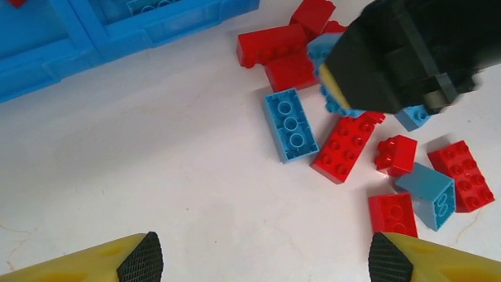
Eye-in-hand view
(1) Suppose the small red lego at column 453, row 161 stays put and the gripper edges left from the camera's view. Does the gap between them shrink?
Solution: no
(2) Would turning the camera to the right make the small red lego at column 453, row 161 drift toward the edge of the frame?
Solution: no
